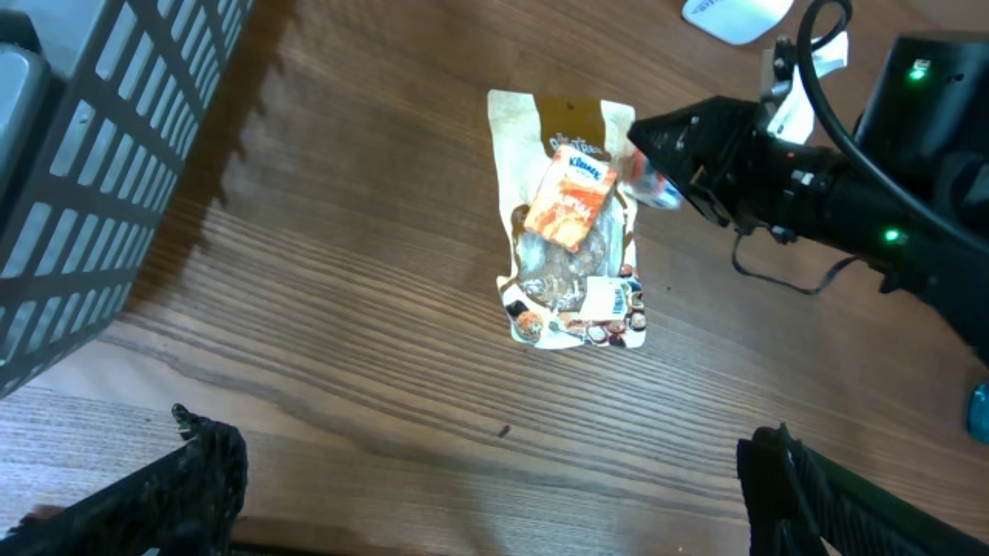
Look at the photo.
Operator: Let me know the length of the packet at pixel (572, 288). A rough figure will do. Write numbers in words.
Robot: twenty-two centimetres
